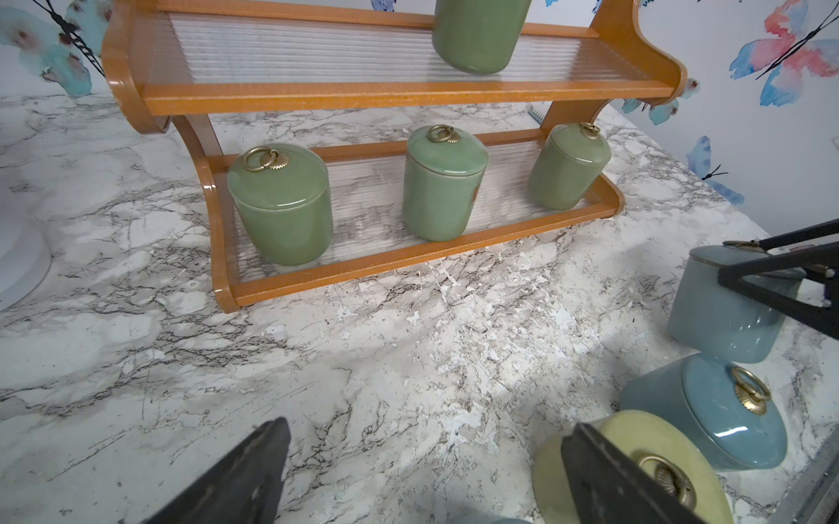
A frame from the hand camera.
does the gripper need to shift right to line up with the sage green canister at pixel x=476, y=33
Yes
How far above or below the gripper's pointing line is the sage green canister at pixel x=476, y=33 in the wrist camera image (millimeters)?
up: 137
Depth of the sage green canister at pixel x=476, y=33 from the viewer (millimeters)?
233
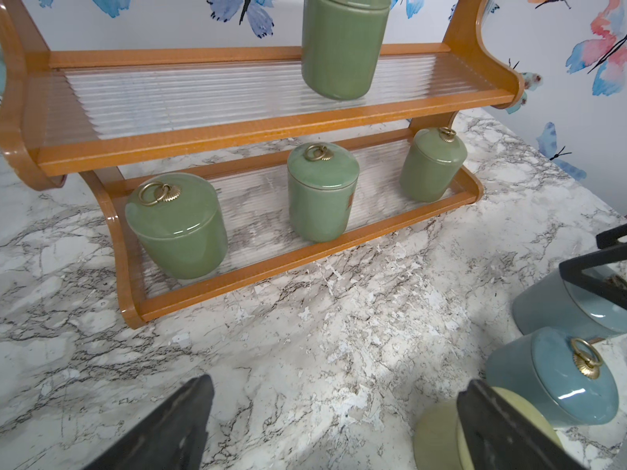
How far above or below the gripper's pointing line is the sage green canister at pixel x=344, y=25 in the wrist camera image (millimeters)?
up: 137
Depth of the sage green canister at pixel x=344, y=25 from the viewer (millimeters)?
217
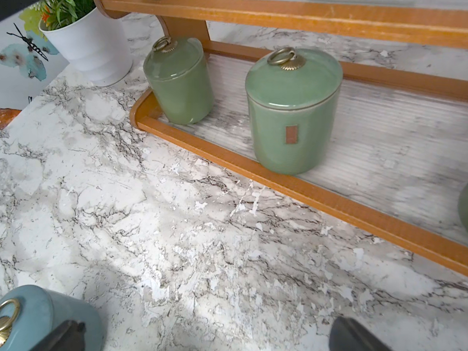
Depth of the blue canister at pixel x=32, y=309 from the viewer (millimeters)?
206
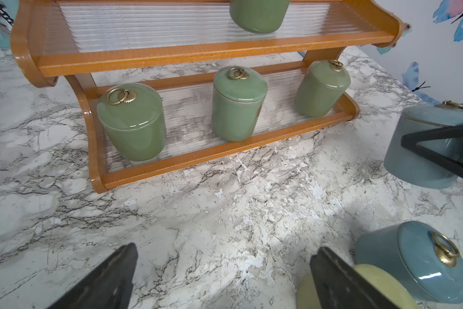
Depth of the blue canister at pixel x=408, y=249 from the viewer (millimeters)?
204
